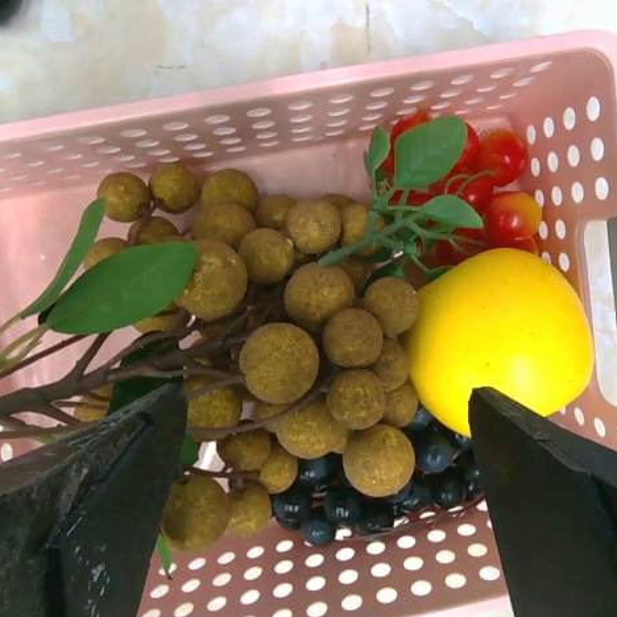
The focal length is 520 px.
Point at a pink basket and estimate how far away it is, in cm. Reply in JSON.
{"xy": [5, 190], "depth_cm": 22.5}
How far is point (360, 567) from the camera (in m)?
0.234
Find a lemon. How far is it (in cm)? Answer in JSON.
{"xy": [501, 323], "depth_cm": 19.2}
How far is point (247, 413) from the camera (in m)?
0.207
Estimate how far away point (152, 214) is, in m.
0.221
